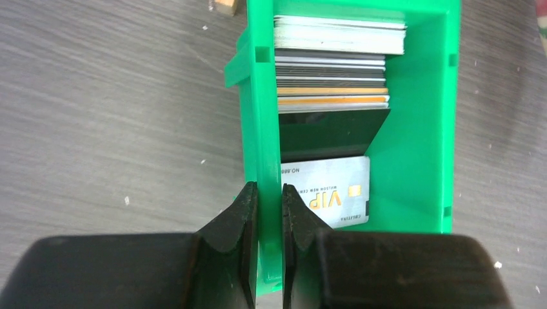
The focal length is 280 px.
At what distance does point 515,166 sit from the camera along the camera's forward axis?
0.873ft

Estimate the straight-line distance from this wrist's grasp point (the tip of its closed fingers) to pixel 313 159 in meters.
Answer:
0.065

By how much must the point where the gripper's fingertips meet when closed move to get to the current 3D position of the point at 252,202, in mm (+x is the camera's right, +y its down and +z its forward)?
(-6, 1, -36)

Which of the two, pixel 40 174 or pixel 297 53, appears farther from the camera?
pixel 40 174

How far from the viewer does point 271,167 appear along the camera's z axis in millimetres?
128

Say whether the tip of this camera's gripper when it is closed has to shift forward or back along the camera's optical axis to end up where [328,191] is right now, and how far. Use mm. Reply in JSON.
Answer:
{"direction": "forward", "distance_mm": 62}

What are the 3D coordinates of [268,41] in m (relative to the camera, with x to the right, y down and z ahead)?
(-0.002, -0.050, 0.120)

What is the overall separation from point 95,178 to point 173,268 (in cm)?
22.6

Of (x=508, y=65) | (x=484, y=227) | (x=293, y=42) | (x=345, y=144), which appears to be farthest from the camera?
(x=484, y=227)

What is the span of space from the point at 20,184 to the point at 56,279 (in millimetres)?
250

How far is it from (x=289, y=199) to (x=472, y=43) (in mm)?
233

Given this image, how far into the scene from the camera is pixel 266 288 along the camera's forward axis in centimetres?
14.5

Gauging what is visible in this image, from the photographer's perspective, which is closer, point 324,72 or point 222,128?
point 324,72

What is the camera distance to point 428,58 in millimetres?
159

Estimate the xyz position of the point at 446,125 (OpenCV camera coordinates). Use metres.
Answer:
(0.099, -0.017, 0.157)

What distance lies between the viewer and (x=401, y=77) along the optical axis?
178 mm

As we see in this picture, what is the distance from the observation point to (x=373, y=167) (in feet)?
0.705

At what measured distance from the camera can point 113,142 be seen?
215 mm

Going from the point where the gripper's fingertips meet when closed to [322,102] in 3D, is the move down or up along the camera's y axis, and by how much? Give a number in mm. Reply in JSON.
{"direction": "up", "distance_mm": 52}

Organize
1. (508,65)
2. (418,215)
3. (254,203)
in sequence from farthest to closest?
(508,65), (418,215), (254,203)

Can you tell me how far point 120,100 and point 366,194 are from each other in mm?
203

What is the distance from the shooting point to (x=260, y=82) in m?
0.122

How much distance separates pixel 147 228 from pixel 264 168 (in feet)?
0.508

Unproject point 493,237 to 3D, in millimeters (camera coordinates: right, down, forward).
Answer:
(224, 82, 280)

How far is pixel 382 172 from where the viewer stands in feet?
0.678

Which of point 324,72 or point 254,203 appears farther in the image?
point 324,72

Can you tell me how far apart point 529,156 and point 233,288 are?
329 mm
